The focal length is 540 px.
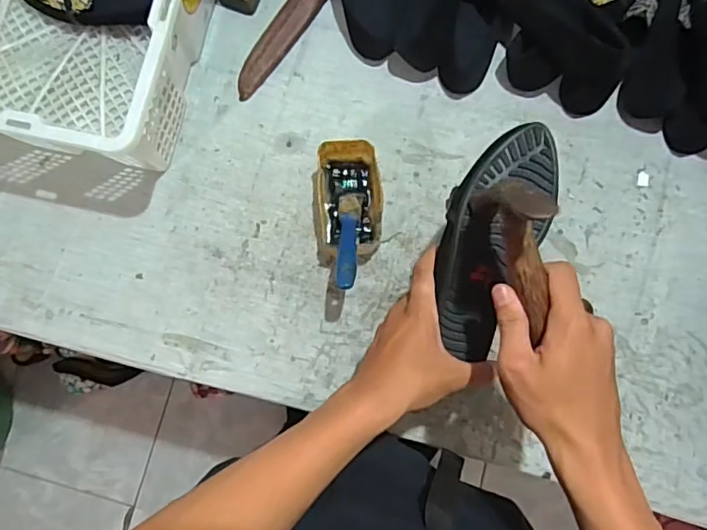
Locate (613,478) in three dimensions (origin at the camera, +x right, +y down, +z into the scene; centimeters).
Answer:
(16.8, 13.8, 35.6)

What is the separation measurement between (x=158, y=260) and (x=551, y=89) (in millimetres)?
537

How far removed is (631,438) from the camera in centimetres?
62.3

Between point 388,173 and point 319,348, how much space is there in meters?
0.235

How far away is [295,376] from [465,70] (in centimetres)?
43.5

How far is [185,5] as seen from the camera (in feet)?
1.955

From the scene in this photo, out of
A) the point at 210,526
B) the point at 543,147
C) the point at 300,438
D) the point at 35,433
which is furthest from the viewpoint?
the point at 35,433

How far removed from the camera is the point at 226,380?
0.629 meters

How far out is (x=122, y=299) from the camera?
0.642 metres

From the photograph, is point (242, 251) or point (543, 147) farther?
point (242, 251)

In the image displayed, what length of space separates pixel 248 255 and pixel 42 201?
0.888 ft

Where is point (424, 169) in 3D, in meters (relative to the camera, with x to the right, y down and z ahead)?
(0.090, -0.121, 0.673)

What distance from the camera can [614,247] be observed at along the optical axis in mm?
654

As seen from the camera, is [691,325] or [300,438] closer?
[300,438]

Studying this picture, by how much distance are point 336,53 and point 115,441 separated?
3.711 feet

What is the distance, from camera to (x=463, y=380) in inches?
17.97

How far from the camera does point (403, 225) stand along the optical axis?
66.3 centimetres

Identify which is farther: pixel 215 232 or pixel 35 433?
pixel 35 433

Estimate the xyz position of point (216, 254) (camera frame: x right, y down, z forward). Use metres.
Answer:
(-0.168, -0.014, 0.655)

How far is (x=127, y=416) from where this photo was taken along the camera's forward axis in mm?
1345

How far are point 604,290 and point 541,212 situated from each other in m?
0.368

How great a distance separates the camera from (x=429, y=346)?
0.459 metres

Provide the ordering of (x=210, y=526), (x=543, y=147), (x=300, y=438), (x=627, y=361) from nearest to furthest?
(x=210, y=526) → (x=300, y=438) → (x=543, y=147) → (x=627, y=361)
